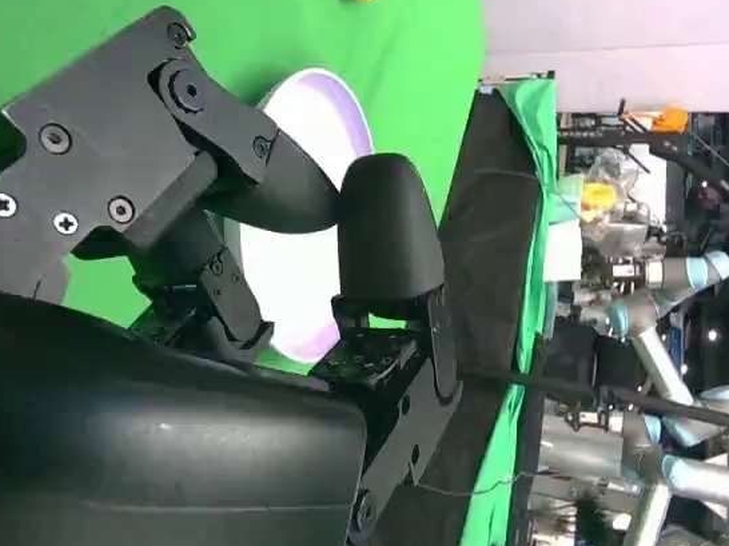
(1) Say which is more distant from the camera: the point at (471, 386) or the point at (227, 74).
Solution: the point at (471, 386)
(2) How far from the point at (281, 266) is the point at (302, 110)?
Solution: approximately 11.7 centimetres
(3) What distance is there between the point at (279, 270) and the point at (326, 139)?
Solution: approximately 11.9 centimetres
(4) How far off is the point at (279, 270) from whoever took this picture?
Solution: approximately 37.6 centimetres
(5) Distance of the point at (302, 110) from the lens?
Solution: approximately 39.0 centimetres
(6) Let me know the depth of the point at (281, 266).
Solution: approximately 37.8 centimetres
